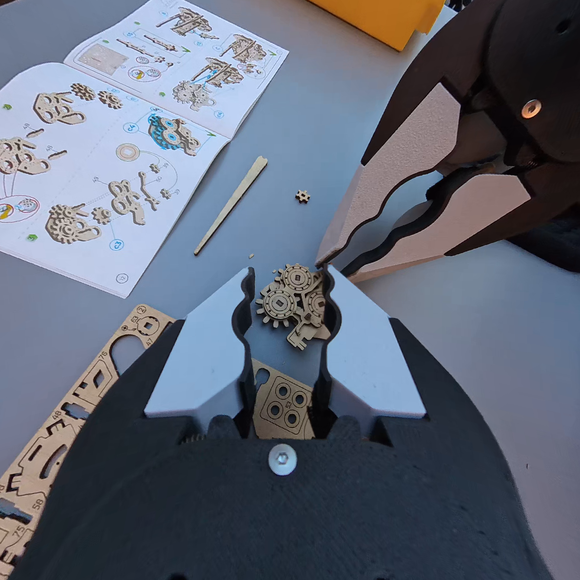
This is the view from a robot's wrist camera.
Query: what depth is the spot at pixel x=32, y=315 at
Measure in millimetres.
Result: Looks like 132 mm.
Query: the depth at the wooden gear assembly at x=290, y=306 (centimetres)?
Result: Somewhere near 15.4 cm.
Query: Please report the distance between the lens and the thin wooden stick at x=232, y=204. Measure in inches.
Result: I'd say 7.1 in.
